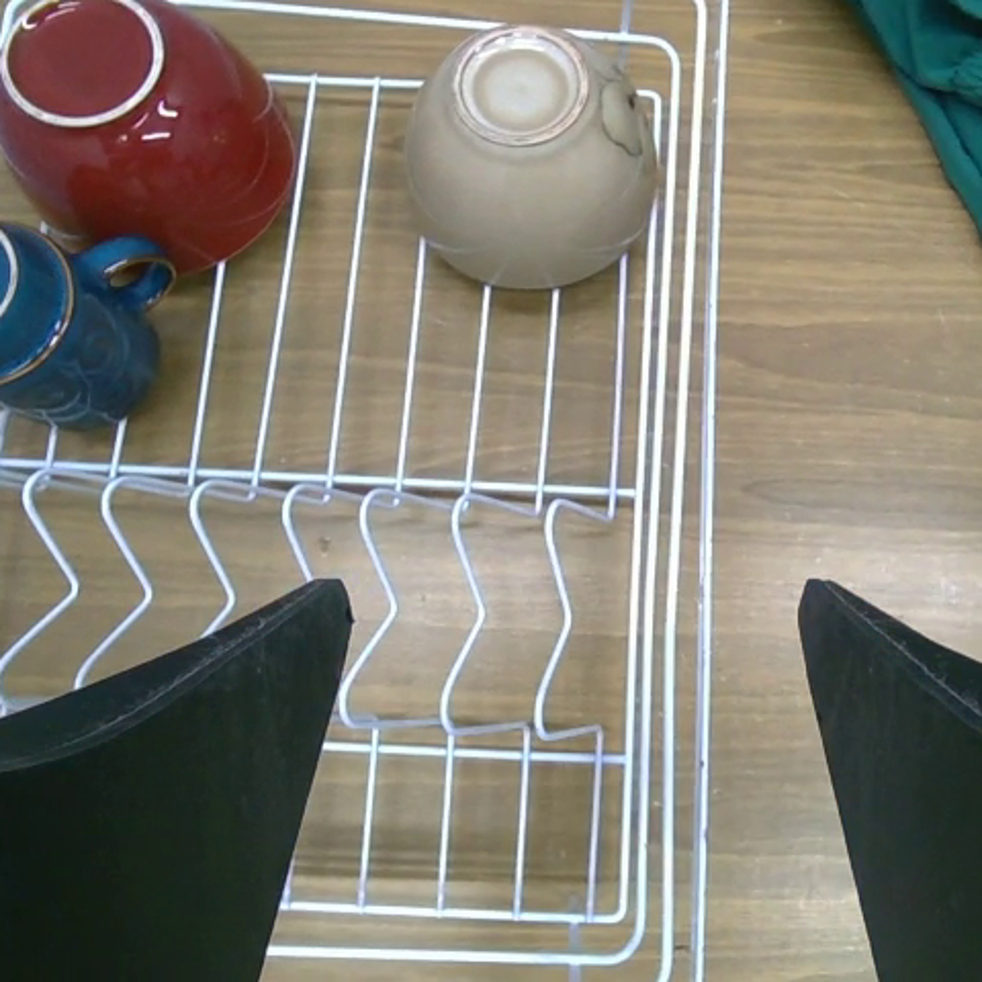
Query: Hey, quick one: is the red cup or the beige bowl @ (530, 152) closer to the gripper's fingertips?
Result: the beige bowl
Query: If the robot picked up the dark-blue mug, which horizontal direction would it need to carry it to reach the rack @ (489, 479)?
Result: right
Query: Is the dark-blue mug down or up from the beige bowl @ (530, 152) as it appears in the image?
Result: down
Query: Assuming the beige bowl @ (530, 152) stays put, should the rack @ (489, 479) be carried down or up in the picture to reach it?
Result: up
